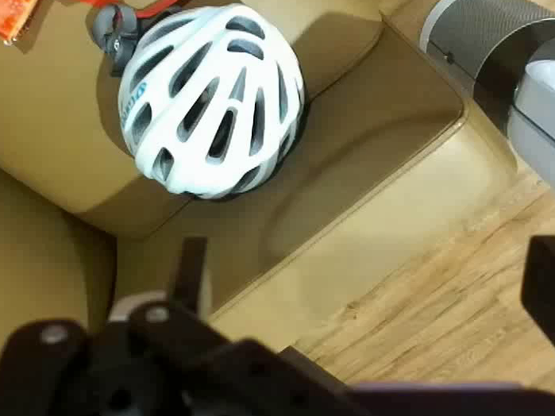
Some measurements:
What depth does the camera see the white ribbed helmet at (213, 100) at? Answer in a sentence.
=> Seen from the camera, the white ribbed helmet at (213, 100) lies at a depth of 23.5 in.
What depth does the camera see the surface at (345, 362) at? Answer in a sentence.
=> Seen from the camera, the surface at (345, 362) lies at a depth of 57.2 in.
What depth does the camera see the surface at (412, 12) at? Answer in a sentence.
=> Seen from the camera, the surface at (412, 12) lies at a depth of 37.8 in.
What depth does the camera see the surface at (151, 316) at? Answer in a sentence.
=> Seen from the camera, the surface at (151, 316) lies at a depth of 4.5 in.
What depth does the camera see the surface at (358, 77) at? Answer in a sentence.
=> Seen from the camera, the surface at (358, 77) lies at a depth of 27.1 in.
